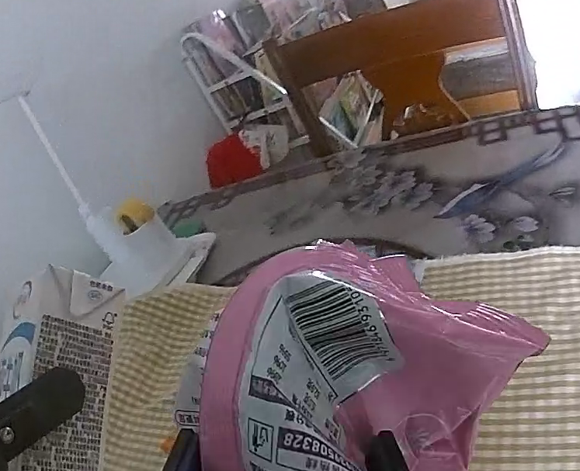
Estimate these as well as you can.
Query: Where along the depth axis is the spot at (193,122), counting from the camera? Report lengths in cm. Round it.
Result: About 118 centimeters.
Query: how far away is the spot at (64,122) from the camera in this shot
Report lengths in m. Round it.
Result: Somewhere near 0.82 meters.
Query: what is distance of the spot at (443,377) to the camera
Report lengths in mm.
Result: The spot at (443,377) sits about 118 millimeters away.
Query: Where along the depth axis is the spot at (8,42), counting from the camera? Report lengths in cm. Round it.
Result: 72 centimeters, roughly.
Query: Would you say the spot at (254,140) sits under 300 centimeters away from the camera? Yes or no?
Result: Yes
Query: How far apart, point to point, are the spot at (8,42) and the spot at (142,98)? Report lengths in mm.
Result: 360 millimeters
